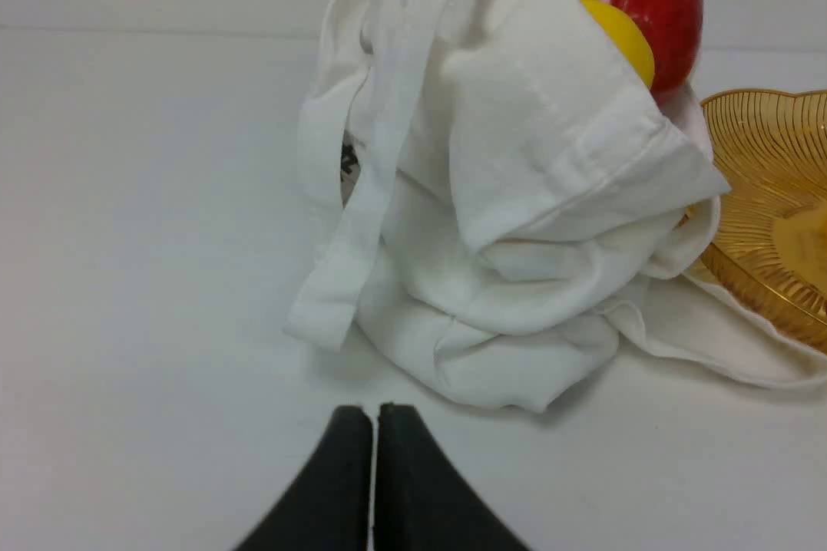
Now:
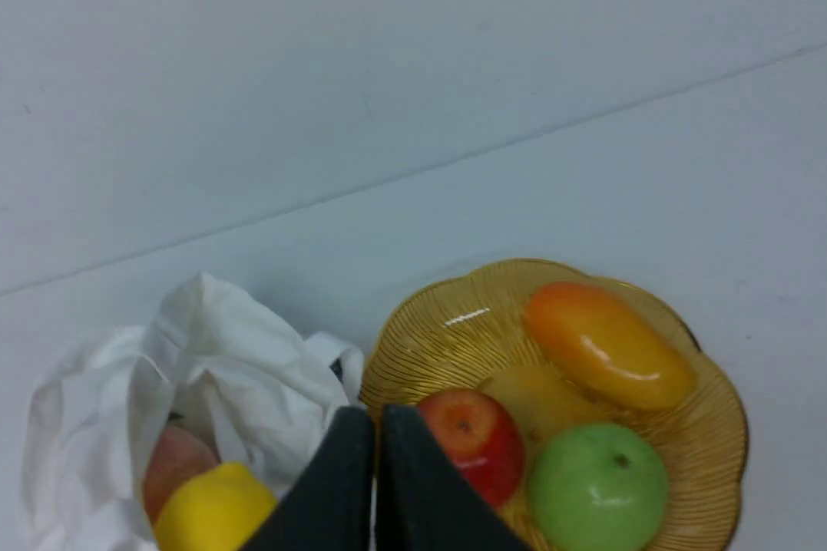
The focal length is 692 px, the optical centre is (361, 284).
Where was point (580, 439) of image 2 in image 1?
out of view
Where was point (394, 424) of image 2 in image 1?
on the gripper
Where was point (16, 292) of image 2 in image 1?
[274, 38]
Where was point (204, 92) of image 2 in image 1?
out of view
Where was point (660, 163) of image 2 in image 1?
out of view
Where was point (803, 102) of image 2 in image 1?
out of view
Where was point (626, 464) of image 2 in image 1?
out of view
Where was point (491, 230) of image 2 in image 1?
hidden
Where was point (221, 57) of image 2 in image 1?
out of view
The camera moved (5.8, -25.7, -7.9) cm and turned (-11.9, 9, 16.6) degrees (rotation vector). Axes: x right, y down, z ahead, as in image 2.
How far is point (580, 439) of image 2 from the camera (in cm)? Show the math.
Same point in image 1: out of view, so can't triangulate
Depth ≈ 40.0 cm
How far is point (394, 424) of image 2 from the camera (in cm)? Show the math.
Same point in image 1: it moves with the camera, so can't triangulate
Depth ≈ 10.6 cm
